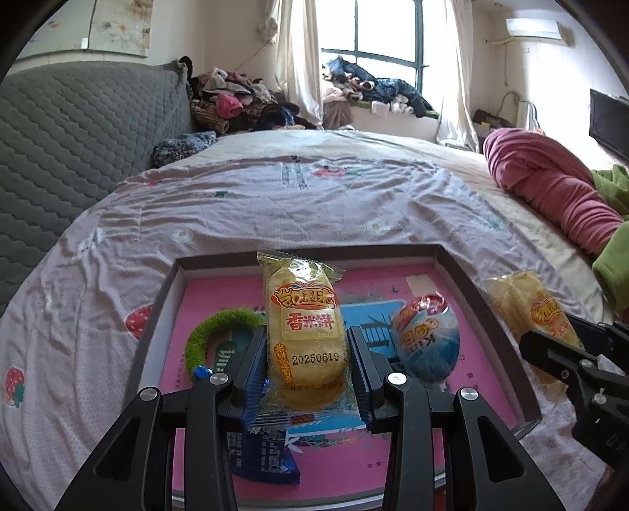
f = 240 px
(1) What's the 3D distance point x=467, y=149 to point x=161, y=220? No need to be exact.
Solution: Approx. 267 cm
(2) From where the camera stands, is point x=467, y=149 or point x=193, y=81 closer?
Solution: Point x=193, y=81
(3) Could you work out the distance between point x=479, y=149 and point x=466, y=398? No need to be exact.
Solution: Approx. 288 cm
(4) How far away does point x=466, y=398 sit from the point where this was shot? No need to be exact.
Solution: Approx. 6 cm
